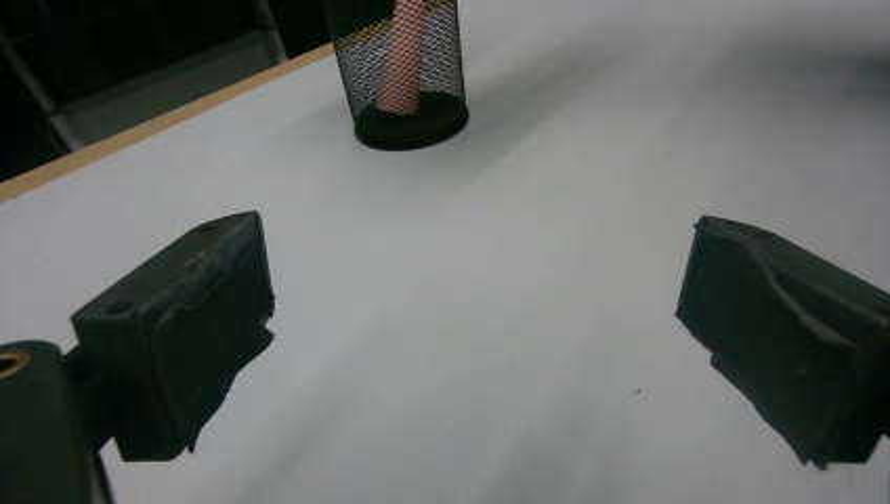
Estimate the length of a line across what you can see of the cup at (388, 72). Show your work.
Physical size ≈ 7.7 cm
Opposite edges: (341, 77), (460, 66)
Apparent size = √((460 − 341)² + (77 − 66)²) = 120 px
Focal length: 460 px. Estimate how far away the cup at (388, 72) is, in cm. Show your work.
Depth = focal length × physical size / apparent size = 460 × 7.7 / 120 = 29.5 cm
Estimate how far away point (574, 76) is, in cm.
36.7
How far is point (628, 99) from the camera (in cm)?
32.4
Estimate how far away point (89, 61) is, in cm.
137.5
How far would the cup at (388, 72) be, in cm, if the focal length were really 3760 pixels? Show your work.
Depth = focal length × physical size / apparent size = 3760 × 7.7 / 120 = 241.3 cm
